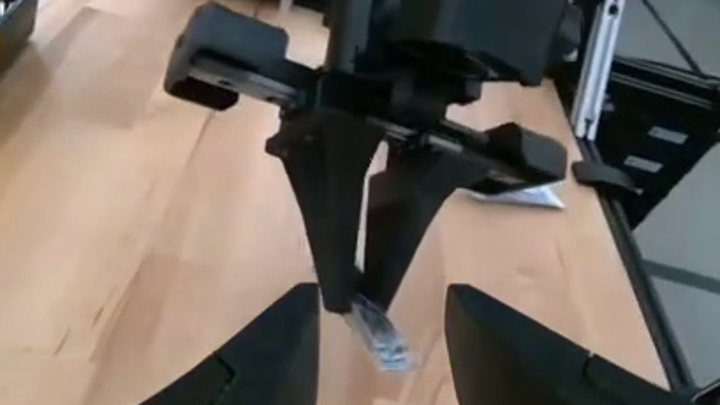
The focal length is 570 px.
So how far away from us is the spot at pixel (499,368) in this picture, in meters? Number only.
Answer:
0.080
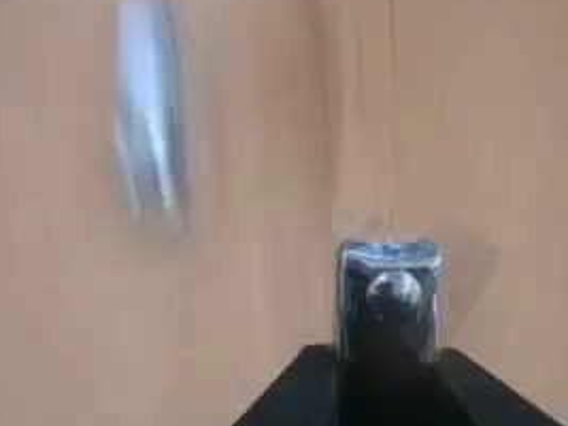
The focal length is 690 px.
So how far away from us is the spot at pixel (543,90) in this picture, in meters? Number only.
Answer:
0.196
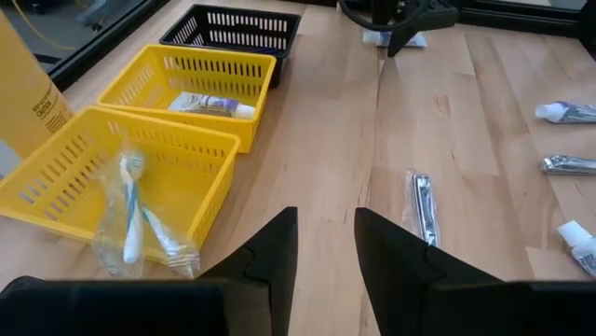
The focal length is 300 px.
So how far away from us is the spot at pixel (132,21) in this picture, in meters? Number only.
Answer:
0.471
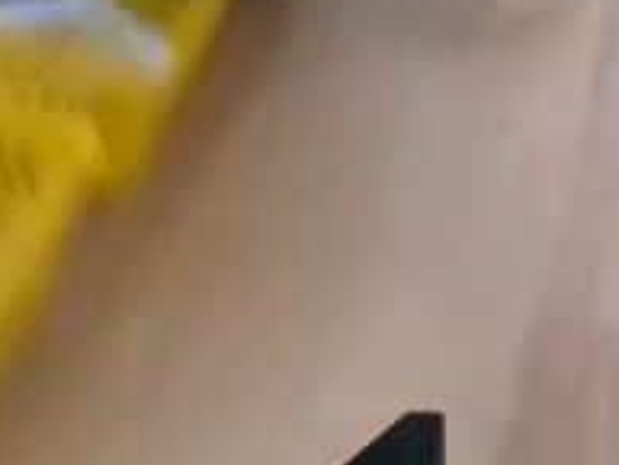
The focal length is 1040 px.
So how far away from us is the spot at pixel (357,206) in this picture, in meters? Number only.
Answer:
0.331
